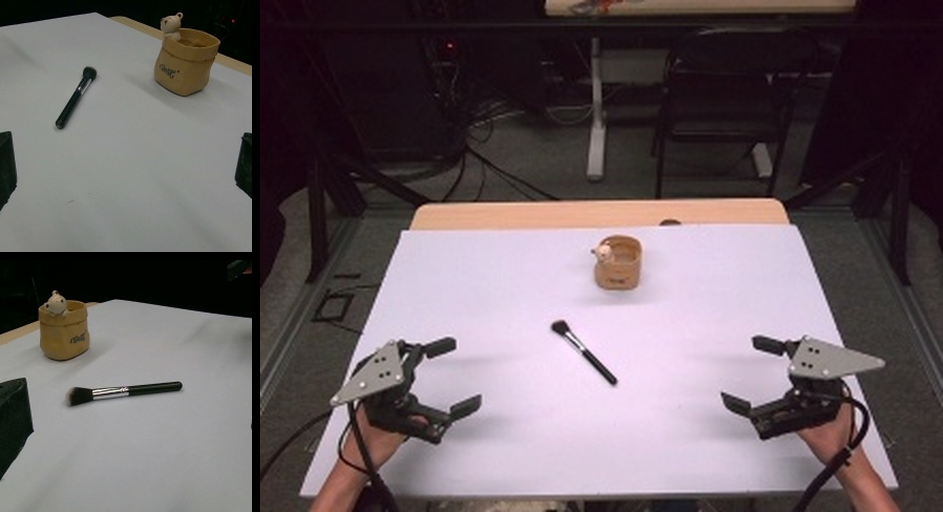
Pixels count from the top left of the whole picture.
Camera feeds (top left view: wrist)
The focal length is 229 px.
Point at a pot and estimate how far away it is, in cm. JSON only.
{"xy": [187, 61], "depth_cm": 30.9}
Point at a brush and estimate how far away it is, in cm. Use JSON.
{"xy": [76, 98], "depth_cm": 32.0}
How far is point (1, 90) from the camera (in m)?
0.345
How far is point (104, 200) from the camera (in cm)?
20.7
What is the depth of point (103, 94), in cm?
34.3
